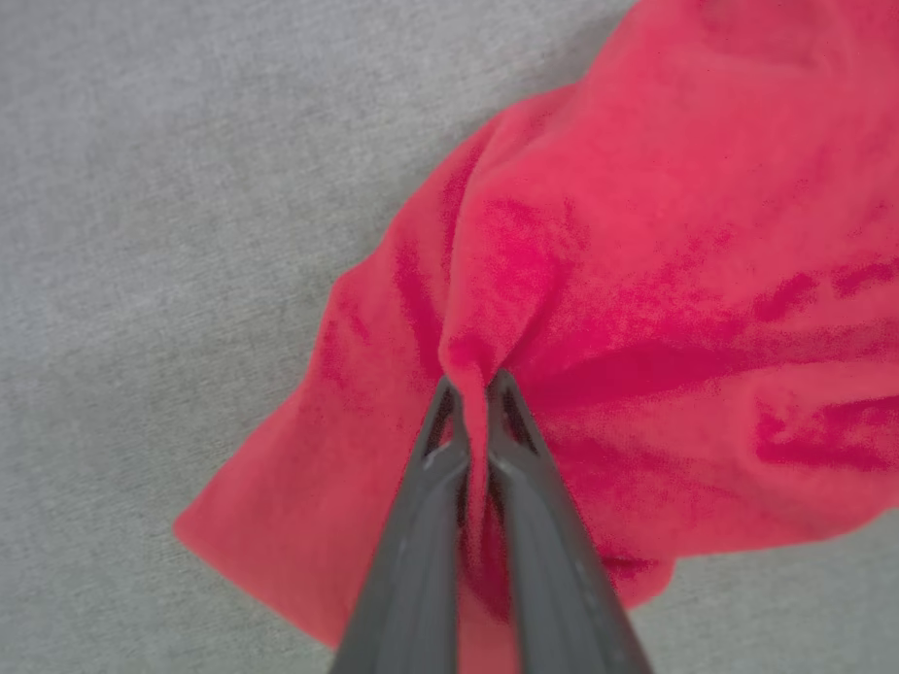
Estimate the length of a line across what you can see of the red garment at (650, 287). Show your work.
True size ≈ 14.3 cm
Opposite edges: (582, 80), (736, 550)
Apparent size = √((736 − 582)² + (550 − 80)²) = 495 px
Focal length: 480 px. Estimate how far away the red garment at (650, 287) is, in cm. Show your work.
Depth = focal length × true size ÷ apparent size = 480 × 14.3 ÷ 495 = 13.9 cm
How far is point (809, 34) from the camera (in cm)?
14.1
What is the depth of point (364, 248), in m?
0.15
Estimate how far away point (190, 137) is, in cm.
15.5
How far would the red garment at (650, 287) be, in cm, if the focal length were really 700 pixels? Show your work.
Depth = focal length × true size ÷ apparent size = 700 × 14.3 ÷ 495 = 20.2 cm
